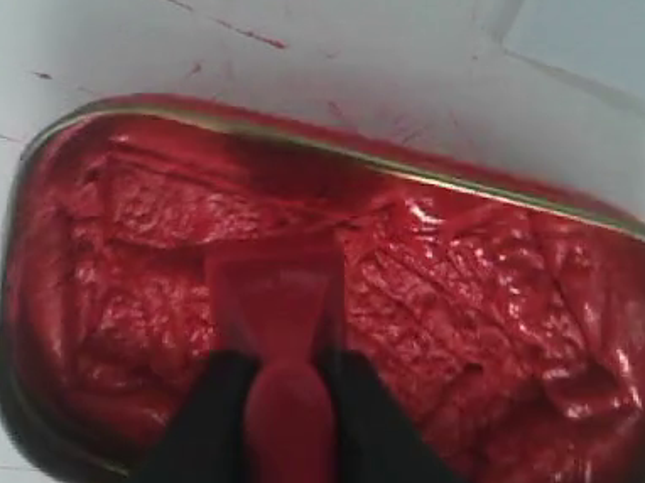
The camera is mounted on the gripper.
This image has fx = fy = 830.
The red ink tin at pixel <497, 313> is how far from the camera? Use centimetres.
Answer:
~17.2 cm
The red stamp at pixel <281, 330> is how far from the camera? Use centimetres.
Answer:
~11.3 cm
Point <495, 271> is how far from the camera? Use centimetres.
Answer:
~17.0 cm
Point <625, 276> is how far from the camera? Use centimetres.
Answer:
~17.1 cm
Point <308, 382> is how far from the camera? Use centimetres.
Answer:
~10.0 cm
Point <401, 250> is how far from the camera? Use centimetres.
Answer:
~16.7 cm
